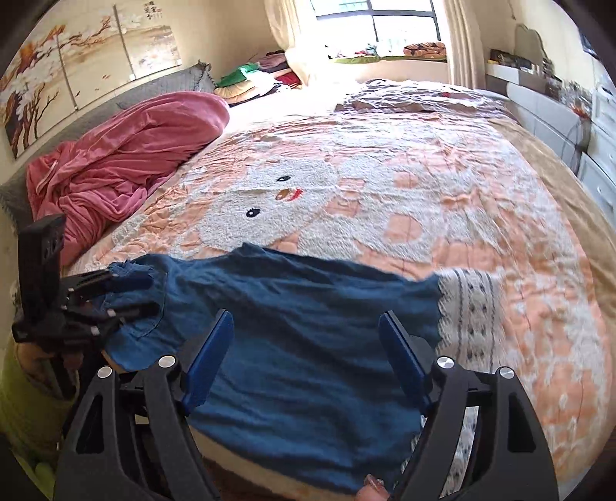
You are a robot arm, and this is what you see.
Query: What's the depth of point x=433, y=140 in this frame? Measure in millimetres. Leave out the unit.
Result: 450
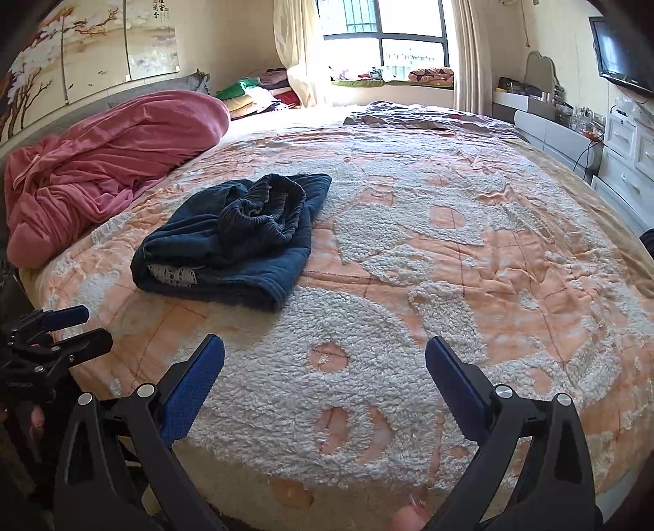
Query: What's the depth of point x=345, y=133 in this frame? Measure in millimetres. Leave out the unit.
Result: 686
